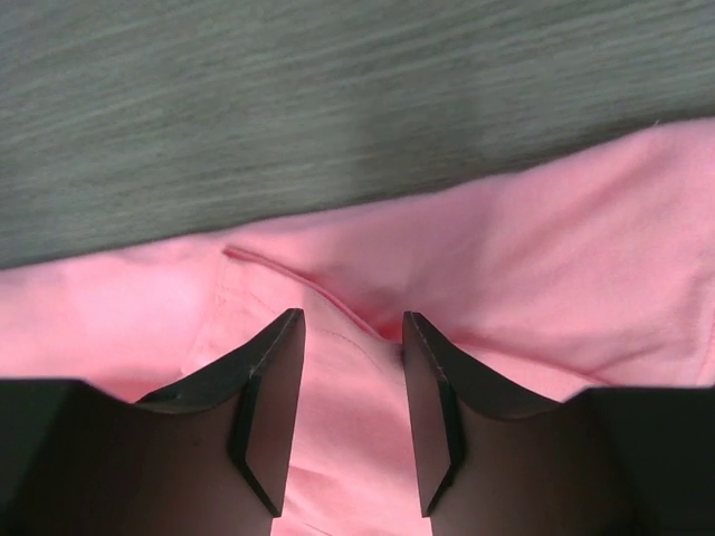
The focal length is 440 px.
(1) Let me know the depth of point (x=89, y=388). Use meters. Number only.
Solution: 0.037
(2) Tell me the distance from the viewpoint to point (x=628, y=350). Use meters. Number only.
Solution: 0.144
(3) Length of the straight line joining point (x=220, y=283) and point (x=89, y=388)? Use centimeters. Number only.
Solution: 15.1
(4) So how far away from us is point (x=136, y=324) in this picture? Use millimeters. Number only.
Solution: 210
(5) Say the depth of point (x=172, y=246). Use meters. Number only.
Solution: 0.184
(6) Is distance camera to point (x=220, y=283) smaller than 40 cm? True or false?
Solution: True
